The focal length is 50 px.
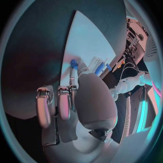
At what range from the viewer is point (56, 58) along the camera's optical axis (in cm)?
8.2

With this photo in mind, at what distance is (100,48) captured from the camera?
0.130 meters

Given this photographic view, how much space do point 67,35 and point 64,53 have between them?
29 millimetres

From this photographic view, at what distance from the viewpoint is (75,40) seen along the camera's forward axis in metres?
0.075

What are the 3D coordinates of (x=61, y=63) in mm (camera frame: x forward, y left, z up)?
(100, 44, 34)

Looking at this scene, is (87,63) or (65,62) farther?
(87,63)

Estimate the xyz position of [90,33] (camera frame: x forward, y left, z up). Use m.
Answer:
(0.076, -0.021, 0.083)

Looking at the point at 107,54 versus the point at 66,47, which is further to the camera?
the point at 107,54

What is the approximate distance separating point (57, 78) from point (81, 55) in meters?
0.087

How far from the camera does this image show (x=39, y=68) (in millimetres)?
71

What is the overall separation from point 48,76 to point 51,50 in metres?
0.058

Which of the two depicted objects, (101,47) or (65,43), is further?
(101,47)

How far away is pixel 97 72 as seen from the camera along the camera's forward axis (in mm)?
192

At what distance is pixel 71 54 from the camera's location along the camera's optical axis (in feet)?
0.313

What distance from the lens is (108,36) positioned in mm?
105

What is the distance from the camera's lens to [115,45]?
16.6cm

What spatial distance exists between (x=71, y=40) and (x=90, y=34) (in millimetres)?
47
